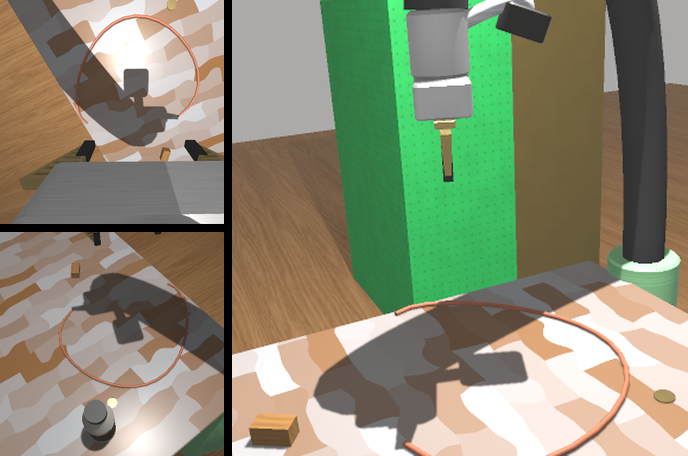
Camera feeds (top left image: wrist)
The lateral move that lines the hand up with the coin is 7.2 centimetres to the right.
The lateral and vertical move bringing the gripper in line with the block is 8.6 centimetres to the right and 15.6 centimetres down.
In the gripper's forward direction, the gap from the tips to the block measures 18.6 centimetres.
According to the wrist camera, the coin sits relative to the claw's center line at 17.7 centimetres up.
